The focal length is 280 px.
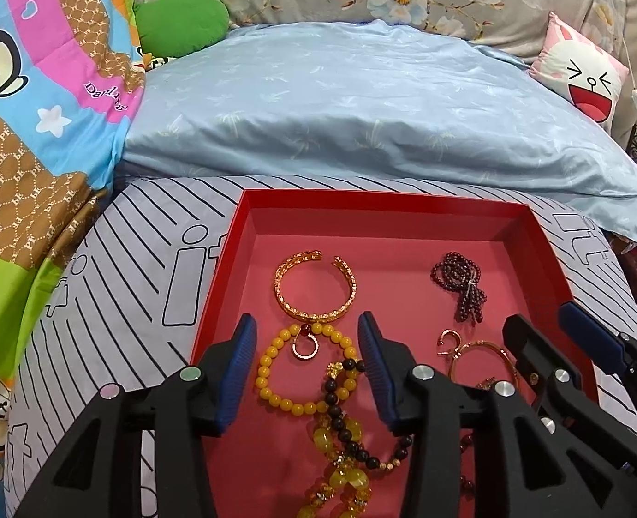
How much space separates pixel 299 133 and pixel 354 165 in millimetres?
81

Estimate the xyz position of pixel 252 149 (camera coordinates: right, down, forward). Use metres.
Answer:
(-0.083, -0.137, 0.333)

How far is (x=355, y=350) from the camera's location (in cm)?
17.7

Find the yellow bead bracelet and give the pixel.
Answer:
(306,368)

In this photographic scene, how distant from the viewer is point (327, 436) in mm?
138

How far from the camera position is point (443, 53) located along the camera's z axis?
59.2cm

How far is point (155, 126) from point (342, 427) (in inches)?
16.08

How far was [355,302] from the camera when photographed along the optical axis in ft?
0.66

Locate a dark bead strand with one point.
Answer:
(347, 412)

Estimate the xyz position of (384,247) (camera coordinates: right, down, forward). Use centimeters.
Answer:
(5.4, -0.9, 22.7)

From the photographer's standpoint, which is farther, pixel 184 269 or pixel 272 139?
pixel 272 139

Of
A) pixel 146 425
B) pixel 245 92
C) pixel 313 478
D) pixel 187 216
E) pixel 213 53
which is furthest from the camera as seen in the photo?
pixel 213 53

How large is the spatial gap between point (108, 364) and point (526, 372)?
263 millimetres

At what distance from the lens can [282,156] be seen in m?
0.34

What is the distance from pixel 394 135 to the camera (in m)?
0.31

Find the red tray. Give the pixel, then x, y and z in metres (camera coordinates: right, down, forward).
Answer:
(232, 241), at (-0.056, -0.011, 0.179)

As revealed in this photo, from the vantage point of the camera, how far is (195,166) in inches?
13.35

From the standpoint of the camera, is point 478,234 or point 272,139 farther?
point 272,139

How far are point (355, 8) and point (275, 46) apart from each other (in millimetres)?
447

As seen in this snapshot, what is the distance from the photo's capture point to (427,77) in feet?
1.42
